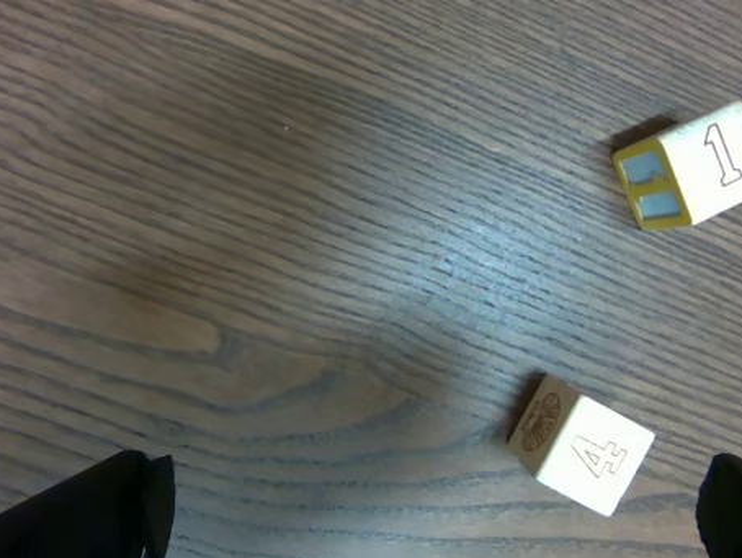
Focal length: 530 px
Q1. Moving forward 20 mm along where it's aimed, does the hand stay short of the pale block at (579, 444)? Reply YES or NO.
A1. YES

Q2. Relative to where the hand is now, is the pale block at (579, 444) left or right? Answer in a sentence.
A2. It's right for the pale block at (579, 444).

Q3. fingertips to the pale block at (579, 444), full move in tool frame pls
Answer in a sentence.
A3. It's 51 mm to the right, 40 mm down and 55 mm forward.

